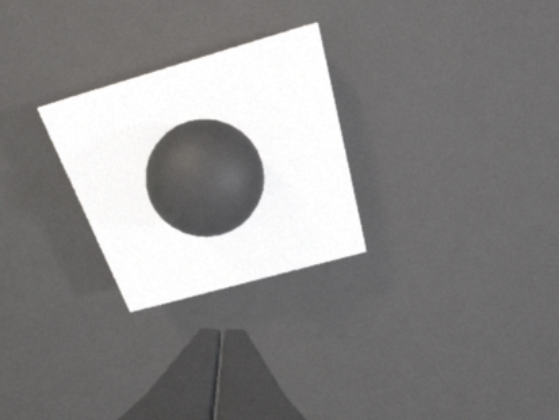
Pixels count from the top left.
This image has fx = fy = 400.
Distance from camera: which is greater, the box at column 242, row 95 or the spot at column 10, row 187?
spot at column 10, row 187
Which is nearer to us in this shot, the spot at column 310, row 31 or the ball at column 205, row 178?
ball at column 205, row 178
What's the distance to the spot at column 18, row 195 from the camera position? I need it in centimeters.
29.8
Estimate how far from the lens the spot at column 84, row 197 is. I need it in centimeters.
25.7
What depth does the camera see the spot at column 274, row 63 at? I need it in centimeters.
23.6
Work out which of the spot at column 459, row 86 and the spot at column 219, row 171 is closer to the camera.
spot at column 219, row 171
